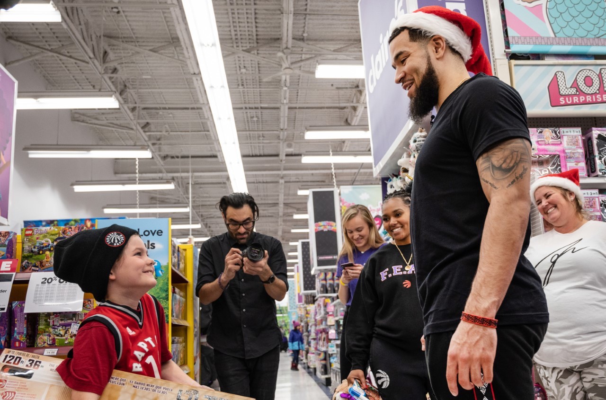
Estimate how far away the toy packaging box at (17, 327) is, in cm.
273.4
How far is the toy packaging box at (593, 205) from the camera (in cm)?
271.3
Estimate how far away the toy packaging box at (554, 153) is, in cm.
274.4
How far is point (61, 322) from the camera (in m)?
2.76
